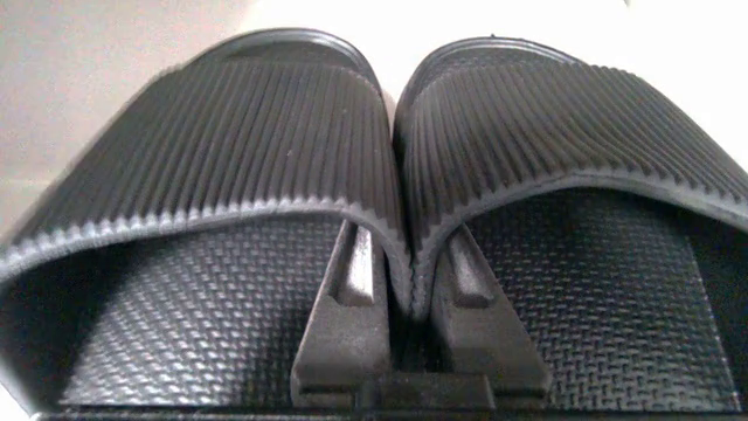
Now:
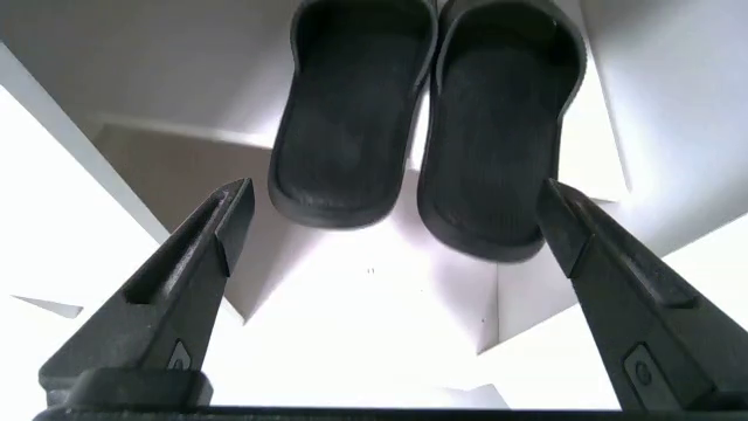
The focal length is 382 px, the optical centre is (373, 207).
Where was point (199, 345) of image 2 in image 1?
on the gripper
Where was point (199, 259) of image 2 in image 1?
on the gripper
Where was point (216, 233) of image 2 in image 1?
on the gripper
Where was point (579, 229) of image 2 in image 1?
on the gripper
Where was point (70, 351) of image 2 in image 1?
on the gripper
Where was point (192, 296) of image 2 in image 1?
on the gripper
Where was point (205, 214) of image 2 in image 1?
on the gripper
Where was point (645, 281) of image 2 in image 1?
on the gripper
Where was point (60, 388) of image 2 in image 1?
on the gripper
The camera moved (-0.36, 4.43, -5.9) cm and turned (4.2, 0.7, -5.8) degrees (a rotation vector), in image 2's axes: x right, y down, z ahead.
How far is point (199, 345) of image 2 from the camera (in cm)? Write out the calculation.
Match in image 1: it moves with the camera, so can't triangulate
Estimated depth ~ 9.0 cm
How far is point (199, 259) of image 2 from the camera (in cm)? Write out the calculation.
Match in image 1: it moves with the camera, so can't triangulate
Estimated depth ~ 9.0 cm
